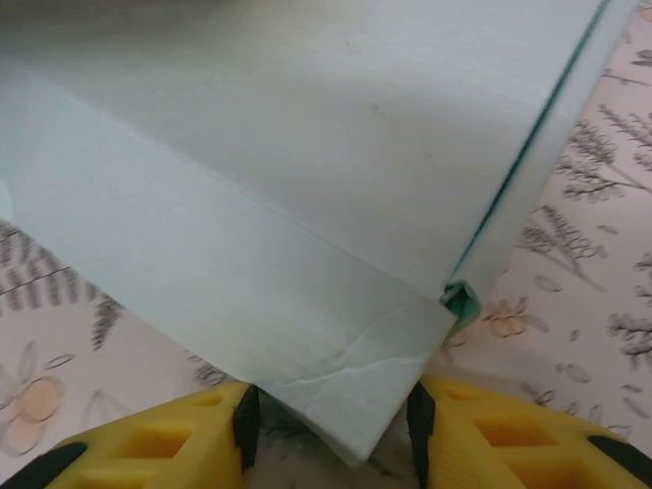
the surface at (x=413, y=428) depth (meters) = 0.09
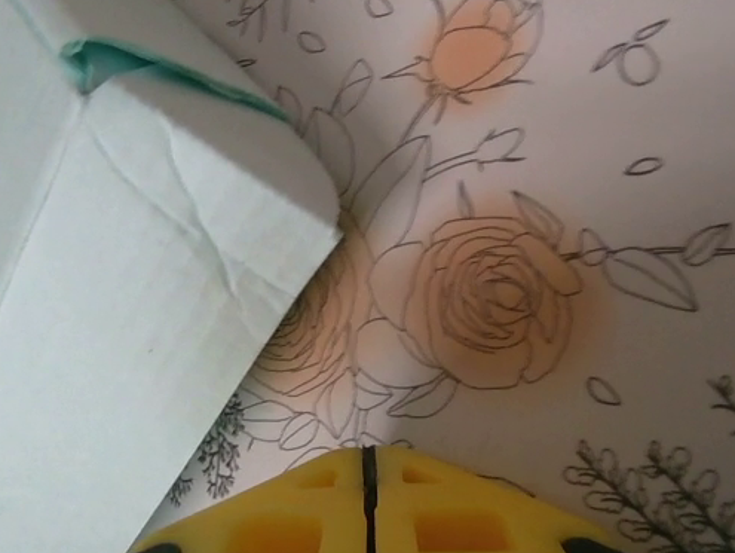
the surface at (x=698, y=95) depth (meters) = 0.07
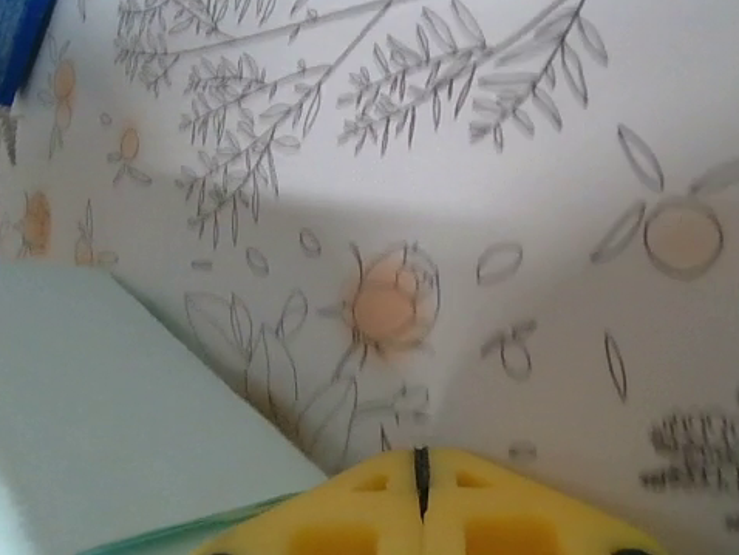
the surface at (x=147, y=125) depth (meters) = 0.15
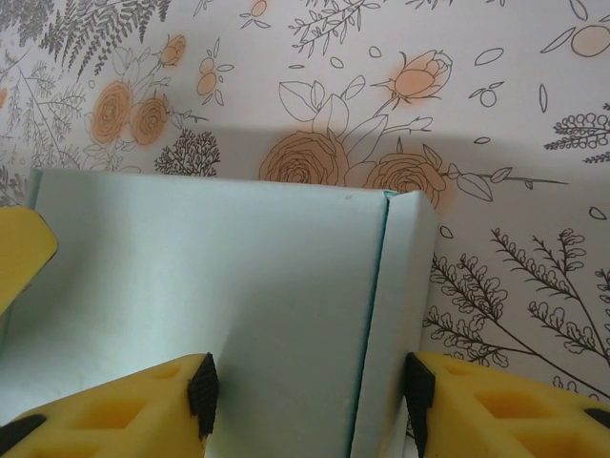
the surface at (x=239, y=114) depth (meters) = 0.17
